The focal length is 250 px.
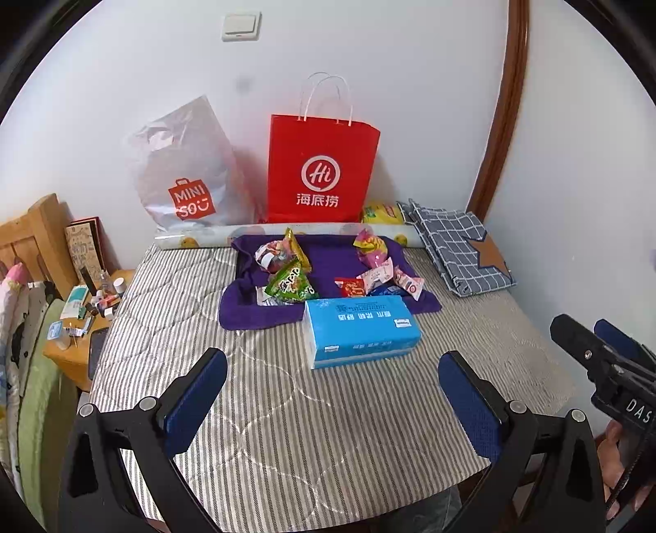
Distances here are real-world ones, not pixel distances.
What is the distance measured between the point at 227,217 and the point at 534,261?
2.723ft

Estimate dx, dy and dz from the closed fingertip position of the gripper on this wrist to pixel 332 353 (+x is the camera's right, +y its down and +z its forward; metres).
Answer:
(-0.001, 0.060, 0.184)

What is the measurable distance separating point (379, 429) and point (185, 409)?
278 mm

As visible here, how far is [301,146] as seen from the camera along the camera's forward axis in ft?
1.528

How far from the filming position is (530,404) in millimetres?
307

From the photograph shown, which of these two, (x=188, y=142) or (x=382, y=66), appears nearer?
(x=188, y=142)

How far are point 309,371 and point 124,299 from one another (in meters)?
0.373

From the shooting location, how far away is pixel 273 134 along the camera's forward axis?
436mm

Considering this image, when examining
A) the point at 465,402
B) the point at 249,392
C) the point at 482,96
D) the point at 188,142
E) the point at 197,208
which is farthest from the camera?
the point at 482,96

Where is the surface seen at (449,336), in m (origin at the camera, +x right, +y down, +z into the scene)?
(0.213, 0.105, 0.418)

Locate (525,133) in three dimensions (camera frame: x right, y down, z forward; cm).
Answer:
(59.7, -45.4, 51.2)

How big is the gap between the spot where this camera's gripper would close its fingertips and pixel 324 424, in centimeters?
20.4

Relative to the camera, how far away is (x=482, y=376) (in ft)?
1.150

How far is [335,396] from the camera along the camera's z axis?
1.007 ft

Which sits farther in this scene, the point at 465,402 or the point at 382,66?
the point at 382,66

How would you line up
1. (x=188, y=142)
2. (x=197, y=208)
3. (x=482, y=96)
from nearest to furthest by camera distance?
1. (x=188, y=142)
2. (x=197, y=208)
3. (x=482, y=96)

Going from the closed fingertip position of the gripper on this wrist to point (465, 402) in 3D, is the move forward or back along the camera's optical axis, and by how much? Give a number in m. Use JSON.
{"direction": "back", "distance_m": 0.052}

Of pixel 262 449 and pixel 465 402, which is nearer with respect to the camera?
pixel 465 402

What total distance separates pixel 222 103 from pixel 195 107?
0.631 feet

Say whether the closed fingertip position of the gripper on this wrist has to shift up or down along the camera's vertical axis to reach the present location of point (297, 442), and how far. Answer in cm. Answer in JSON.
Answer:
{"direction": "down", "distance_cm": 15.7}

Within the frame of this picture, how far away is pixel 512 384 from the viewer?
34.1cm

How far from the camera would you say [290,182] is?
51.7 cm

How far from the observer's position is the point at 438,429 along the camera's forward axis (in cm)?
28.0

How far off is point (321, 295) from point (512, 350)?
1.328 ft

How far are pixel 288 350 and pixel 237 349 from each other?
0.076 metres

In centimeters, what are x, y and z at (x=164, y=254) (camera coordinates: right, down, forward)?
(-37.3, -5.5, 46.5)

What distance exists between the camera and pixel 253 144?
545 millimetres
